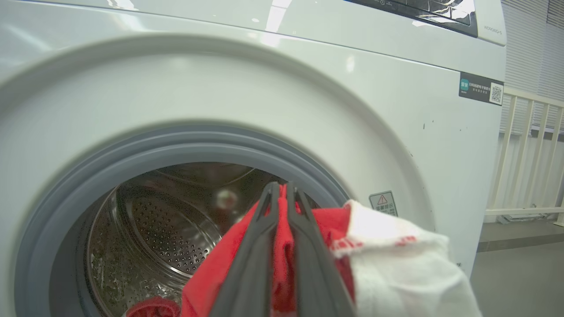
Looking through the camera, point (415, 174) is about 18.5 centimetres away.
In camera coordinates, point (233, 98) has a depth of 16.6 centimetres.
Of point (443, 219) and point (49, 150), the camera is closer to point (49, 150).
Point (134, 138) sits 15.9 centimetres from the camera.
The range from the camera to point (110, 139) is 15.6 centimetres.
The distance between the lens and point (196, 90) is 16.1 centimetres.
